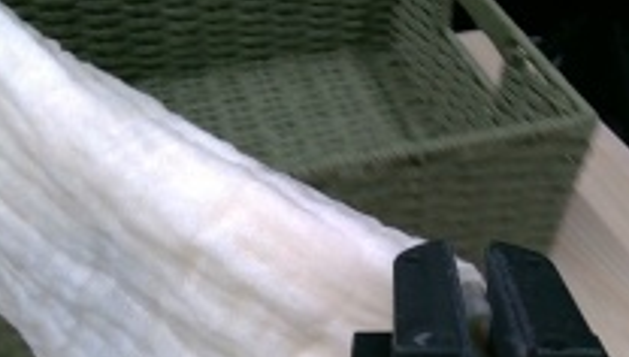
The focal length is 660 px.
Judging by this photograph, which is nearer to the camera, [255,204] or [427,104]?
[255,204]

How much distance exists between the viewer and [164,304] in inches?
5.05

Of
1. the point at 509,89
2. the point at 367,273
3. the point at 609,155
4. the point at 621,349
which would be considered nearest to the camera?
the point at 367,273

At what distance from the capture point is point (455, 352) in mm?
70

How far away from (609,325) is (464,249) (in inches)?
4.09

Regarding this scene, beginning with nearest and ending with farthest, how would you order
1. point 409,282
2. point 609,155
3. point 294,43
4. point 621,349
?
1. point 409,282
2. point 621,349
3. point 609,155
4. point 294,43

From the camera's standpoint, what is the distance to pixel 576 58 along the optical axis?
1408mm

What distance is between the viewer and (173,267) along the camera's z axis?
0.121 metres

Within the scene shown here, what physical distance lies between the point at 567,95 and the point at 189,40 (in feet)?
0.946

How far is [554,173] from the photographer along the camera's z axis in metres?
0.326

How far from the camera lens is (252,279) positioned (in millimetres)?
113

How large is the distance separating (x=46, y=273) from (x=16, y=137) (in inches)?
1.19

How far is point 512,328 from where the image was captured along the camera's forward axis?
0.076 m

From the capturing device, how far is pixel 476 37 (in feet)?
1.945

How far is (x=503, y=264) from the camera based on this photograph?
92mm

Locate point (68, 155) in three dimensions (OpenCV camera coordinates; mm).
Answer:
(-43, -4, 124)

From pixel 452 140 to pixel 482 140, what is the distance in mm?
15

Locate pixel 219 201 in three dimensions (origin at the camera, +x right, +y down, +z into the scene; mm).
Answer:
(-16, 4, 115)

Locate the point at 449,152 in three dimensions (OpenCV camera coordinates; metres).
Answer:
(0.061, -0.011, 0.293)

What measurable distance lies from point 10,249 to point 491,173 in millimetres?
225

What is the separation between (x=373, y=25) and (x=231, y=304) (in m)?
0.455

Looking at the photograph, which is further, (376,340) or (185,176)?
(185,176)

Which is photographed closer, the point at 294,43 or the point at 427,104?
the point at 427,104
